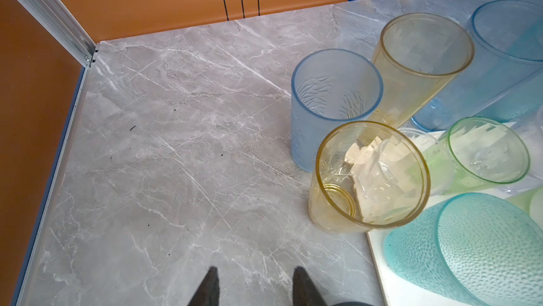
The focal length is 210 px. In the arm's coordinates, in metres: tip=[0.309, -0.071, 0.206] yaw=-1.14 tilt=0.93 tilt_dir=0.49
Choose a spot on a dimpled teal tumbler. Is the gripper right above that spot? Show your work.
Dimpled teal tumbler: pixel (442, 257)
Where the gripper would land: (266, 275)
Error right in the image ≈ 0.133 m
Error up in the image ≈ 0.012 m
Image right, in the arm's axes = (cos(yaw), sin(yaw)) = (cos(-1.14), sin(-1.14)) = (0.418, -0.909)
Image up, in the arm's axes = (-sin(yaw), cos(yaw)) = (0.909, 0.418)
Move = error right × image right + error up × image up = 0.133 × (0.418, -0.909) + 0.012 × (0.909, 0.418) = (0.067, -0.116) m
Goal = tip + move = (0.309, -0.071) + (0.067, -0.116) = (0.376, -0.187) m
Distance to move = √(0.067² + (-0.116)²) = 0.134 m
Lined up (within 0.02 m)? 0.134 ≥ 0.02, so no
